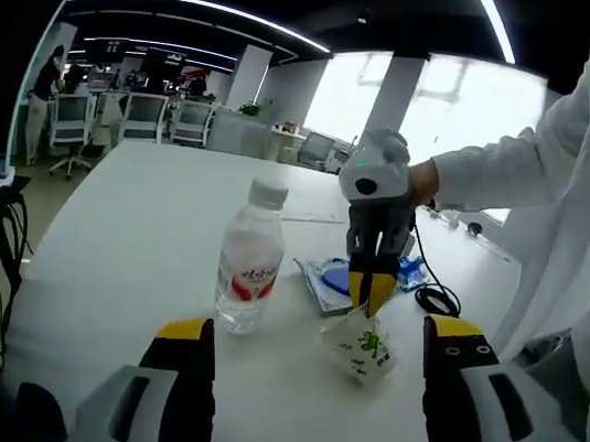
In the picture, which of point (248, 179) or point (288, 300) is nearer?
point (288, 300)

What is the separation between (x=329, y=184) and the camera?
1100mm

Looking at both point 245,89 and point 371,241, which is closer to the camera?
point 371,241

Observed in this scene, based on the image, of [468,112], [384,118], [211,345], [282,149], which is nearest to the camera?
[211,345]

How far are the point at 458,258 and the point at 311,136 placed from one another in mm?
2994

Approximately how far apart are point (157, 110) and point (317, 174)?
191.3 centimetres

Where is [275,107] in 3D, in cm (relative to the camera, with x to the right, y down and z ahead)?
(-57.7, -297.2, 559.8)

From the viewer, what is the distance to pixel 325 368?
23.0 centimetres

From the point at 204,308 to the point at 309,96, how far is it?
16.816 ft

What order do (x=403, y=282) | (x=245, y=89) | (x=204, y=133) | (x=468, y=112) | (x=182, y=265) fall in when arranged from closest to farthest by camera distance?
1. (x=182, y=265)
2. (x=403, y=282)
3. (x=468, y=112)
4. (x=204, y=133)
5. (x=245, y=89)

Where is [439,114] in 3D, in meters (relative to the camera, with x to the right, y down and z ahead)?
(1.776, -1.354, 2.274)

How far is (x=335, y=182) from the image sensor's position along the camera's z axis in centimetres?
118.9

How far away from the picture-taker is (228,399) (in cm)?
16.6

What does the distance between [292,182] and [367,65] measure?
12.029 feet

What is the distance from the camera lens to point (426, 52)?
227.0 centimetres

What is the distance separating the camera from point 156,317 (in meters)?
0.218

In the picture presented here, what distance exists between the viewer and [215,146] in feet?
5.100

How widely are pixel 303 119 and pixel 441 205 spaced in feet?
15.915

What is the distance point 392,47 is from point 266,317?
4.149 m

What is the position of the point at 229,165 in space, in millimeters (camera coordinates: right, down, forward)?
(-253, -210, 854)

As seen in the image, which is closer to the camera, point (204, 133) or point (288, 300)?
point (288, 300)

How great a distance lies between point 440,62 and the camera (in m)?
2.153

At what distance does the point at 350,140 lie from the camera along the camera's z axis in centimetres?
358.8
